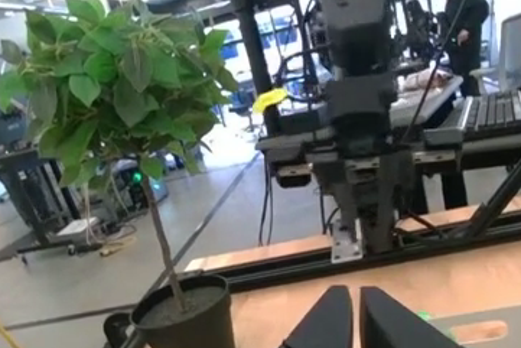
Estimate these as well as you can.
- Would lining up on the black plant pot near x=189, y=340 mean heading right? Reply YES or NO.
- NO
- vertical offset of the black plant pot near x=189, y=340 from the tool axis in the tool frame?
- 23.6 cm down
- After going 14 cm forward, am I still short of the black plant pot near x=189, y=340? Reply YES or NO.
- YES
